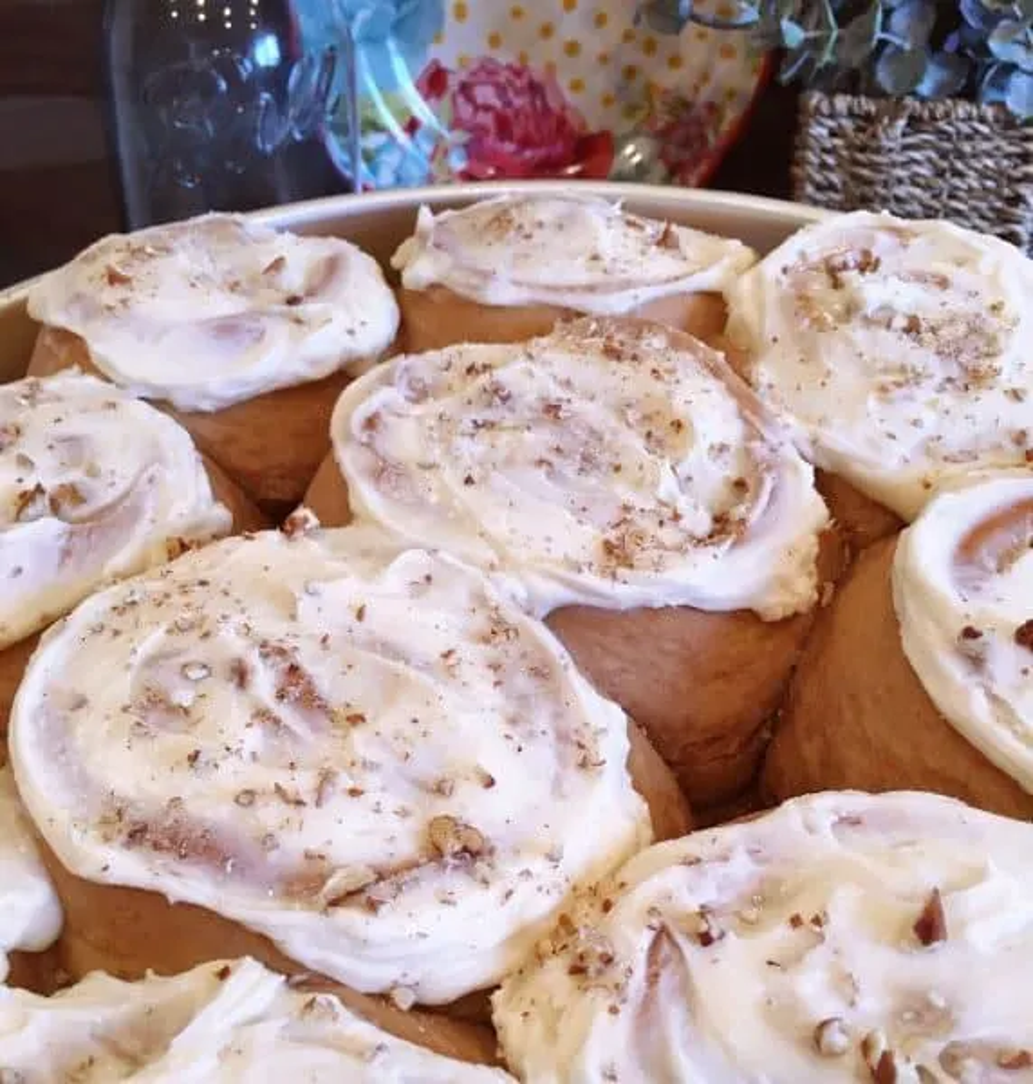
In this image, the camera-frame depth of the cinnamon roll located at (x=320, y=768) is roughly 11.8 inches.
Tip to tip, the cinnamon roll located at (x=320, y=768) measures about 3.7 inches.
